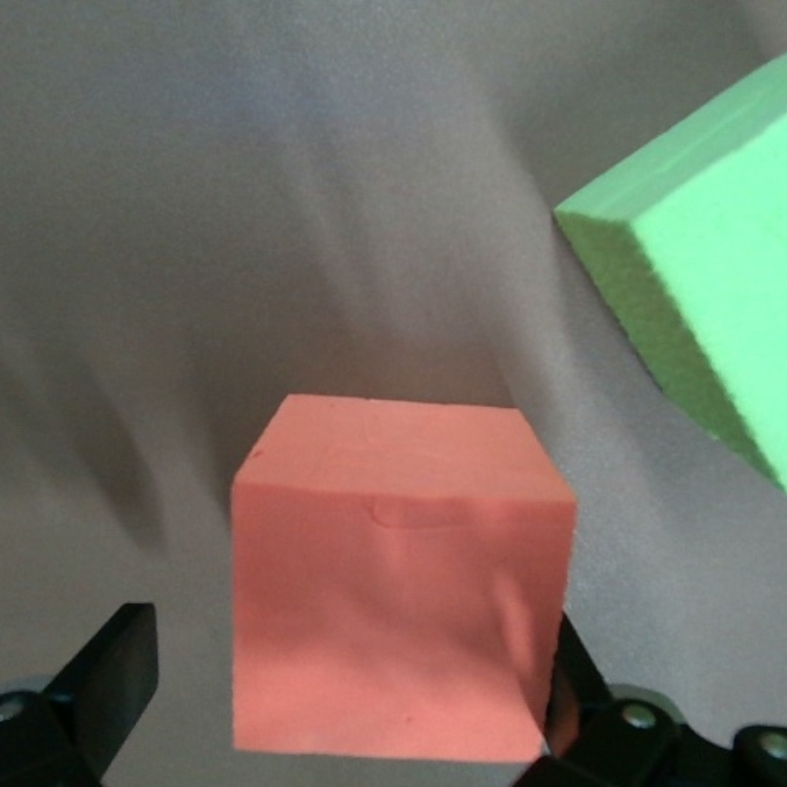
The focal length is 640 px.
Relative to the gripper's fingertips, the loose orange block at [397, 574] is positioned 1 cm to the right, 3 cm up and 5 cm back.
